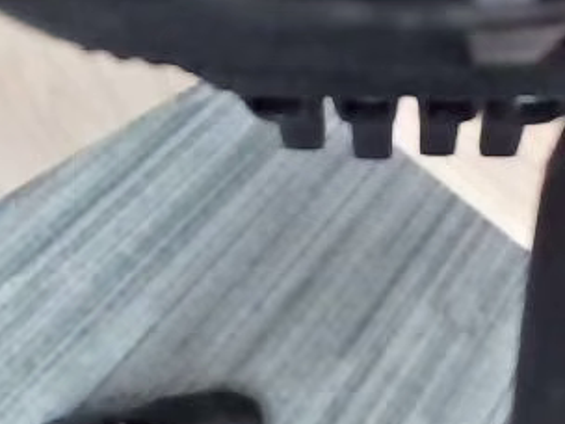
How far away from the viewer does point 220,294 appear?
574mm

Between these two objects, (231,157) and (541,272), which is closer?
(541,272)

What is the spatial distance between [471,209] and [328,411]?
0.252m

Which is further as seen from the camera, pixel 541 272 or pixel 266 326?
pixel 266 326

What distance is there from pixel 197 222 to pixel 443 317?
0.268 metres

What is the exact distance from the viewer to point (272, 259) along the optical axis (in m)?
0.581

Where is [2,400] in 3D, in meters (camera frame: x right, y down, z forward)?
(-0.229, 0.158, 0.557)

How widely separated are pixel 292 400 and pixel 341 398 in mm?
45

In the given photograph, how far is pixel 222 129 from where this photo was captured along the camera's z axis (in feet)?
2.022

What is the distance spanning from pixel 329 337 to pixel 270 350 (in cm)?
5.7

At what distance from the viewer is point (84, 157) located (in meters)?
0.611

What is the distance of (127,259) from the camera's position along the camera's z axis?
585mm

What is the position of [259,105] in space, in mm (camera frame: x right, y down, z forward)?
(-4, -18, 96)

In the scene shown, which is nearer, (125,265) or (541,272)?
(541,272)

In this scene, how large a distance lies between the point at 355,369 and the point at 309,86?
1.704 ft

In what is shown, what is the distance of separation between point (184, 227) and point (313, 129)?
488 mm

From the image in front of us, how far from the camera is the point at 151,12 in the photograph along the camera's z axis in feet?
0.185

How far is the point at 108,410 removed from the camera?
0.553 m

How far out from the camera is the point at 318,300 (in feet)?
1.870

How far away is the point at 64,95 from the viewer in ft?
1.636

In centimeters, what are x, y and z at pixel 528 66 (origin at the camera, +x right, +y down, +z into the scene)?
(2.6, -1.6, 5.5)
